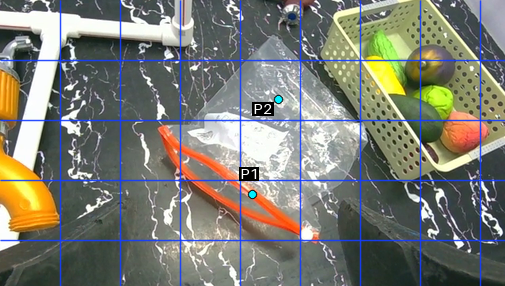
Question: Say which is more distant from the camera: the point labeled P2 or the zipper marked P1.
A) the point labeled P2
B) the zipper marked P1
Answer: A

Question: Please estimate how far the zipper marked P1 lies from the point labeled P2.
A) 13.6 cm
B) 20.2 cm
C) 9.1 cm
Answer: B

